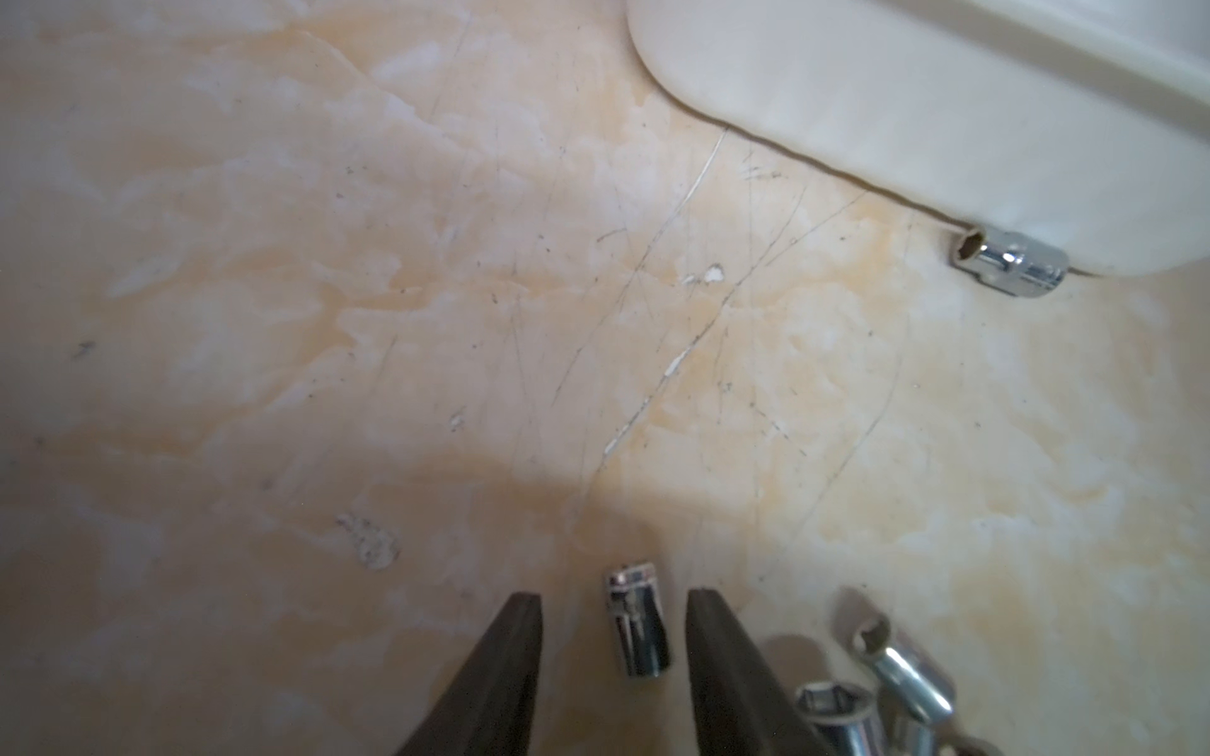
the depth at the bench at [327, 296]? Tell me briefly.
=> 11.8 cm or so.
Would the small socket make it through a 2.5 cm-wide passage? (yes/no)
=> Yes.
